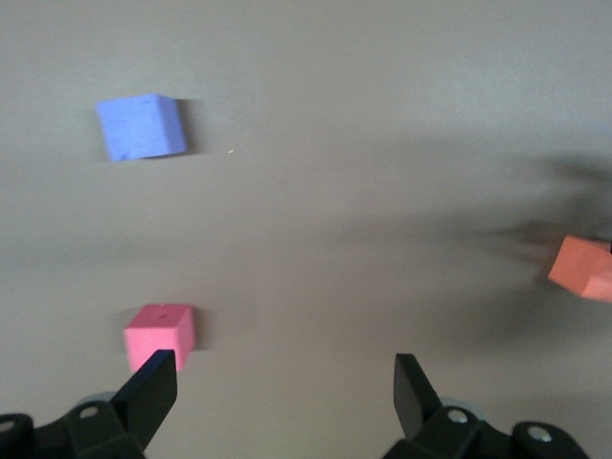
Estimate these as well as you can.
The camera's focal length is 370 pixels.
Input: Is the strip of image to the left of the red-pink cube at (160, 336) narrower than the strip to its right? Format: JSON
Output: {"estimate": "yes"}
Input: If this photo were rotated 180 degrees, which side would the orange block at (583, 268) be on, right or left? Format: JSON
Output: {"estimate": "left"}
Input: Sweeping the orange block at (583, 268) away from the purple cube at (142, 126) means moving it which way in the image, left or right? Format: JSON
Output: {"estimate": "right"}
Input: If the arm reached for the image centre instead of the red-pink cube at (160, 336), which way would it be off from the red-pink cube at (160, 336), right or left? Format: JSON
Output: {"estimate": "right"}
